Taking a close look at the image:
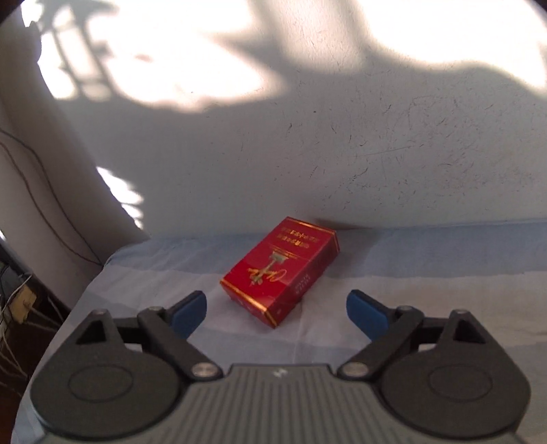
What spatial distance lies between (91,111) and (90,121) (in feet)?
0.048

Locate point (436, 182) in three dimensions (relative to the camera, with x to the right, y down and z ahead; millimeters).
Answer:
(122, -41, 169)

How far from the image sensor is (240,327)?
18.8 cm

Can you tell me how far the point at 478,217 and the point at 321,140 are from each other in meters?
0.154

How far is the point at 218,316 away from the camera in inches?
8.04

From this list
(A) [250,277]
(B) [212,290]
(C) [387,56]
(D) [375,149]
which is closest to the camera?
(C) [387,56]

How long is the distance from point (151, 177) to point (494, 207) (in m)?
0.347

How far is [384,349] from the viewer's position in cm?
6.5

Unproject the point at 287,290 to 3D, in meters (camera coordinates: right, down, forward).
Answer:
(0.005, 0.039, 0.177)

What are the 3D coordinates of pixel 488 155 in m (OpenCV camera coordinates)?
(0.156, -0.060, 0.136)

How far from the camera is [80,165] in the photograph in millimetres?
279

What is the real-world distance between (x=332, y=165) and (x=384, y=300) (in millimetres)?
108

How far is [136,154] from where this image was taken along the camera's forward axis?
23.8 centimetres

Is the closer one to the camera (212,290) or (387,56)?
(387,56)

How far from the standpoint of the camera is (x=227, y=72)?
157mm

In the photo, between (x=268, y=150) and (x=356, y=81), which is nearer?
(x=356, y=81)

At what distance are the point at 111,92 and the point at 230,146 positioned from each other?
148 millimetres

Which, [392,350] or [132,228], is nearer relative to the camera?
[392,350]

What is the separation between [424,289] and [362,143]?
114 millimetres

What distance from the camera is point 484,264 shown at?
14.8 cm

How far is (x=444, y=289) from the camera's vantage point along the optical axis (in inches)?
5.93

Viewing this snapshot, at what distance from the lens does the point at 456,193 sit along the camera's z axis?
6.60 inches

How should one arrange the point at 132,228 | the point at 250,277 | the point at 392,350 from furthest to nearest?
the point at 132,228 → the point at 250,277 → the point at 392,350
